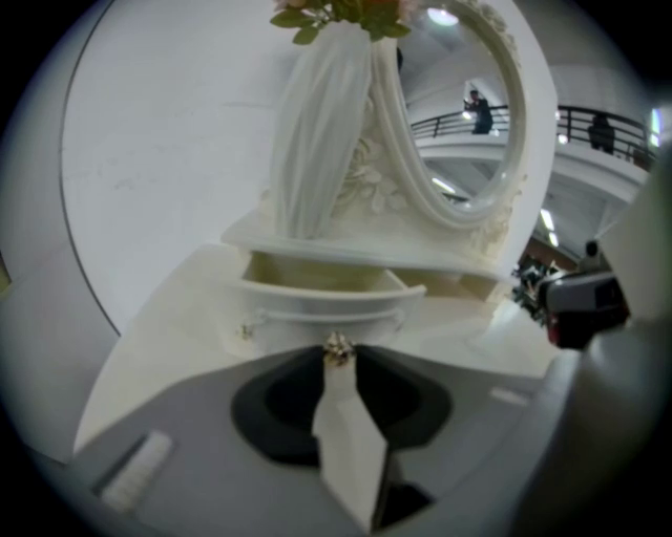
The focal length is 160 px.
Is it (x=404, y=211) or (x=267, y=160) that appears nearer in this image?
(x=267, y=160)

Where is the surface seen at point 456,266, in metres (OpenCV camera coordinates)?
(0.194, -0.003, 0.220)

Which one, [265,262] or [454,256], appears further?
[454,256]

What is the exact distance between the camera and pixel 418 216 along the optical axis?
0.921ft

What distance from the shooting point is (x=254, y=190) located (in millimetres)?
228

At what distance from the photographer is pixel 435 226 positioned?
299mm

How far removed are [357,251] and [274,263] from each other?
0.08 m

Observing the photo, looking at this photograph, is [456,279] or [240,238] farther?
[456,279]

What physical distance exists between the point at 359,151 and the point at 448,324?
1.032 feet

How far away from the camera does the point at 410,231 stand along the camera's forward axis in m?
0.30

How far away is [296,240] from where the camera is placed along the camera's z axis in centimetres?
13.5

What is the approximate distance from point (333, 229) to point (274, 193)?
0.309 ft

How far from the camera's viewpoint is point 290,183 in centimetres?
10.8

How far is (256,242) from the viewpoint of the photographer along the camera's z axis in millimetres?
121

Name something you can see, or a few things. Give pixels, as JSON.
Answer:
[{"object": "small gold knob", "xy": [338, 348]}]

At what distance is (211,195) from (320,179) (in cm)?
23.2

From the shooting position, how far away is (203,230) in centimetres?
23.9

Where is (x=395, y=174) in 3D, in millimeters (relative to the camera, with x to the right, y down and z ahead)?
(97, -155, 228)
